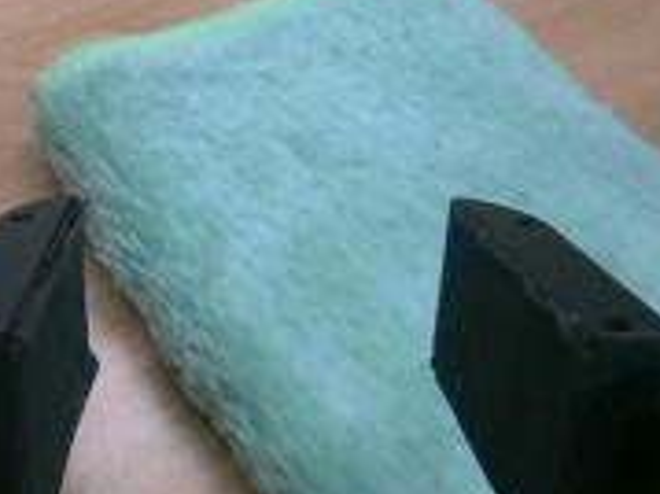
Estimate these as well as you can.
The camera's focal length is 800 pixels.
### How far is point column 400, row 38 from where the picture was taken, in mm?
around 190 millimeters

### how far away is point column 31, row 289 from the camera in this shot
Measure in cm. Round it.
around 7 centimeters

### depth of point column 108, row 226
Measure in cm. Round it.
around 14 centimeters

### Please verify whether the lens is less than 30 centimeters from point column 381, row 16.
yes

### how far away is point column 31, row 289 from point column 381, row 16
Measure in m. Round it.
around 0.14 meters

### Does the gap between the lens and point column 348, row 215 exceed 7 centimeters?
yes

